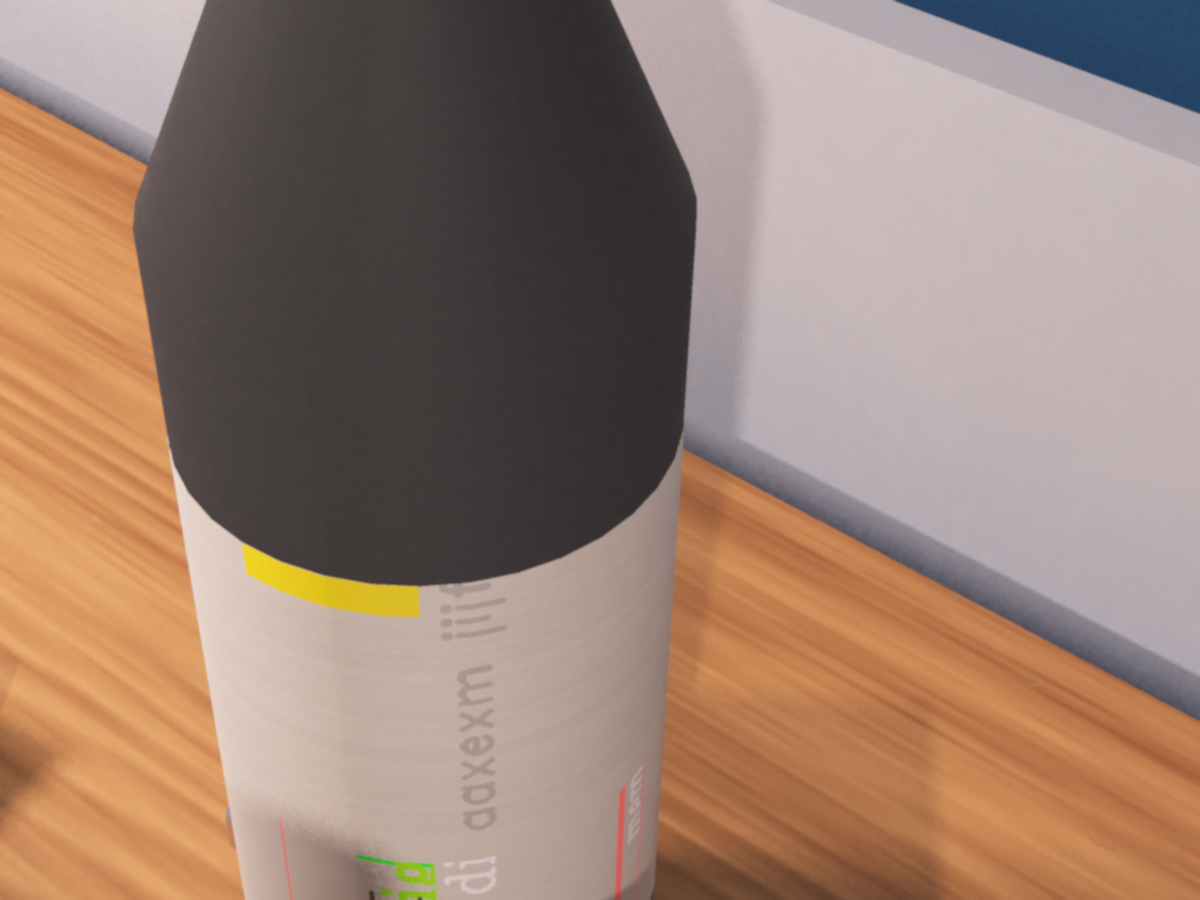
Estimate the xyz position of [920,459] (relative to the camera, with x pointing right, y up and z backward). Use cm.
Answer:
(8.5, -0.3, -50.4)

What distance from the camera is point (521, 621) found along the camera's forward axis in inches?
10.34

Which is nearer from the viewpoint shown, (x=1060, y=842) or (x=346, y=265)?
(x=346, y=265)

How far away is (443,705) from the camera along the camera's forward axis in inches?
10.63

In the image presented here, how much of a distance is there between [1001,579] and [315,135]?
32.6cm

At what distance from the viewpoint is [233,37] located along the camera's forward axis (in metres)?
0.227

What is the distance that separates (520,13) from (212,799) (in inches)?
9.52

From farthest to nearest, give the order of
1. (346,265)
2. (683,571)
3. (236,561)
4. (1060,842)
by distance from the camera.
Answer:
1. (683,571)
2. (1060,842)
3. (236,561)
4. (346,265)

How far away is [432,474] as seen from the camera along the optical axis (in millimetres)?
241

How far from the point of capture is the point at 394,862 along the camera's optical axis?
0.294 meters

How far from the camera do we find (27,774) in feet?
1.372

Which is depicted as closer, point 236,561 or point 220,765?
point 236,561

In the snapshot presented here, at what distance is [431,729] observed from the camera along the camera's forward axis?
273 millimetres

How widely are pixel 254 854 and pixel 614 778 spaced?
64 millimetres

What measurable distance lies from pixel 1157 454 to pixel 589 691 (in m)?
0.221

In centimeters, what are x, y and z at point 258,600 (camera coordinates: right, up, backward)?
(-4.8, -2.1, -26.6)

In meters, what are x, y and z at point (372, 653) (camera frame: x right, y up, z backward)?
(-0.031, -0.028, -0.263)

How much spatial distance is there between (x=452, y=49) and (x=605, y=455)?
0.060 m

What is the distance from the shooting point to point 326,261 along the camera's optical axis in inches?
8.94

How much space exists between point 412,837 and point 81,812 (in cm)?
14.8

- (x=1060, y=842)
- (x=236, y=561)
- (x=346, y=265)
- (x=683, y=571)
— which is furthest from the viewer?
(x=683, y=571)

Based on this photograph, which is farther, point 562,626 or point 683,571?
point 683,571

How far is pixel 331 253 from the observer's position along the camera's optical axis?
22.7 centimetres
